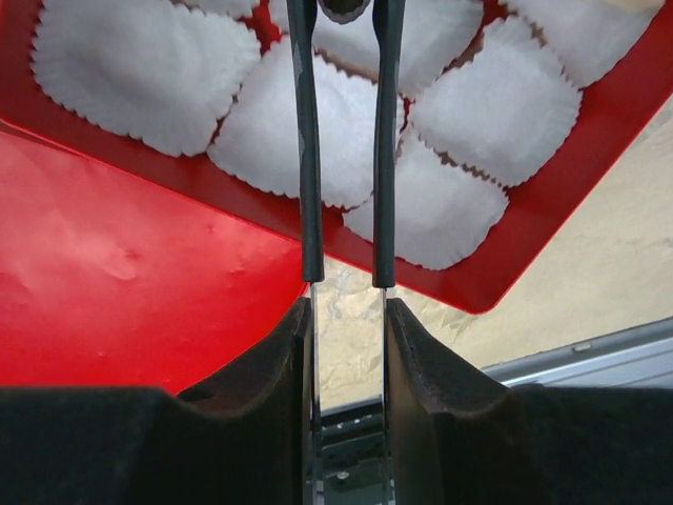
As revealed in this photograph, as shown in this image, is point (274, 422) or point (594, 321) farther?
point (594, 321)

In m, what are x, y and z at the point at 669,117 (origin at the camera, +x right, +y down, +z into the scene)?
(0.208, -0.085, 0.275)

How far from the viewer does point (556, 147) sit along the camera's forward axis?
251 millimetres

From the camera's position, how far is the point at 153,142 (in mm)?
219

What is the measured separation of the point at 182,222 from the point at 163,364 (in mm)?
111

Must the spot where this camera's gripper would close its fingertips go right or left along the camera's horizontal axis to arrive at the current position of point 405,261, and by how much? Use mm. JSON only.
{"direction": "right", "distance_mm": 38}

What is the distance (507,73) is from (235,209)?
0.153 metres

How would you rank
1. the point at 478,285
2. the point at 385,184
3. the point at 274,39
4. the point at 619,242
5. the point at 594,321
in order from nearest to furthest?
the point at 385,184, the point at 274,39, the point at 478,285, the point at 619,242, the point at 594,321

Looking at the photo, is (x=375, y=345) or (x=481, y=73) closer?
(x=481, y=73)

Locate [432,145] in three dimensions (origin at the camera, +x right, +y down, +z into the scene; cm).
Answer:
(5.3, -5.8, 24.9)

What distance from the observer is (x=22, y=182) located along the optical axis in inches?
9.43

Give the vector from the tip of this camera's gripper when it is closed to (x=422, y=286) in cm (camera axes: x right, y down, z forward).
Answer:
(4.1, 0.1, 9.4)

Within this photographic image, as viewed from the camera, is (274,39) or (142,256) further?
(142,256)

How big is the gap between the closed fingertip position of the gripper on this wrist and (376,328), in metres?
0.186

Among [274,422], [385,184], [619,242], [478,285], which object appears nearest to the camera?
[274,422]

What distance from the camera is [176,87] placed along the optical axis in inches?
8.93

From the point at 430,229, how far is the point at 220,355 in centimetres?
16.6

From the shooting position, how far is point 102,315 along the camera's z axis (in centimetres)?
28.7

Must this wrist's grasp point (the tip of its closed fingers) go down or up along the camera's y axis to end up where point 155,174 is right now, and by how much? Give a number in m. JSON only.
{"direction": "up", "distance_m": 0.051}

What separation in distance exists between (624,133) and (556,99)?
4.2cm

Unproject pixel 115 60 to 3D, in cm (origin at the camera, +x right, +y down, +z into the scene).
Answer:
(-10.3, -8.9, 21.7)

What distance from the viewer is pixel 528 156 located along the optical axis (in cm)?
25.5

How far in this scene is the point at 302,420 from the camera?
102mm

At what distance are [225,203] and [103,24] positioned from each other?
0.321 feet

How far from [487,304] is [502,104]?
0.353ft

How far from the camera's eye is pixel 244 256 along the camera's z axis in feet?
0.922

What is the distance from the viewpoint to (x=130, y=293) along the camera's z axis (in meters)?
0.283
